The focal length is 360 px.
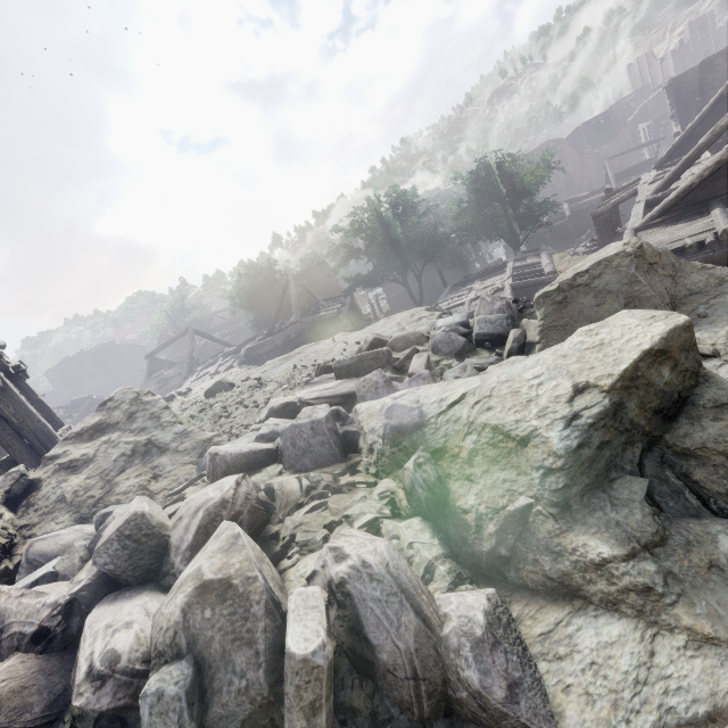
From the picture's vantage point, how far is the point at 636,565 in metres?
1.30

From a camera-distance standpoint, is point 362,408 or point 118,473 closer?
point 362,408

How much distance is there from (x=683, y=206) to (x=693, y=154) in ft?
15.1

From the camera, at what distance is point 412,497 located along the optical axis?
211cm

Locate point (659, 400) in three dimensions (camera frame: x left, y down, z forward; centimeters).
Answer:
(-135, 17, 167)

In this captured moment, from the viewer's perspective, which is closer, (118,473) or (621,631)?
(621,631)

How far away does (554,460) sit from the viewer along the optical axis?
1559 millimetres

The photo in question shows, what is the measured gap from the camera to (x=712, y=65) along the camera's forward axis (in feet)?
79.9

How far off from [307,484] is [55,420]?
9795mm

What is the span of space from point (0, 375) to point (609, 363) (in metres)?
9.05

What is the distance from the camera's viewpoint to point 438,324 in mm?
4898

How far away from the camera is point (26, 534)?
3955mm

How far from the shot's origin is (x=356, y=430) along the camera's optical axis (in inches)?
122

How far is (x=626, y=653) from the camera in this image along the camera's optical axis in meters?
1.20

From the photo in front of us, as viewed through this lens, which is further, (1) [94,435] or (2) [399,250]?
(2) [399,250]

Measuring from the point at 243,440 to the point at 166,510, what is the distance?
50.4 inches

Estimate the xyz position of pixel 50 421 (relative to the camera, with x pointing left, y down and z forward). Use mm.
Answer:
(7722, 1415, 8969)

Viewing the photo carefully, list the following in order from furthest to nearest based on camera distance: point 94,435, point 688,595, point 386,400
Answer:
point 94,435
point 386,400
point 688,595

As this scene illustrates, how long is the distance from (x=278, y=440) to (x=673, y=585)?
2.46 meters

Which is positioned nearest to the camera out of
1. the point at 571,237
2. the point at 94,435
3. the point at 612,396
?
the point at 612,396

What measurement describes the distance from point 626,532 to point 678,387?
0.77 metres

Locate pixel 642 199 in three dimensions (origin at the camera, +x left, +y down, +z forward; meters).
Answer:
(-12.22, -7.22, 15.99)

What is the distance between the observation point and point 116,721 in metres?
1.59
